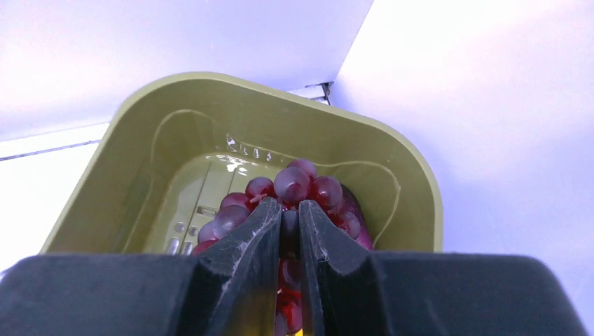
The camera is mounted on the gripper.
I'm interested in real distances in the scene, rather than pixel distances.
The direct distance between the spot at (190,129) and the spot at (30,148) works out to 8.9 inches.
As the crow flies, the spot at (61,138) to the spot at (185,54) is 7.6 inches.
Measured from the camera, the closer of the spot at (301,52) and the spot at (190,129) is the spot at (190,129).
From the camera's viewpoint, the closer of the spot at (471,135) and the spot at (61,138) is the spot at (471,135).
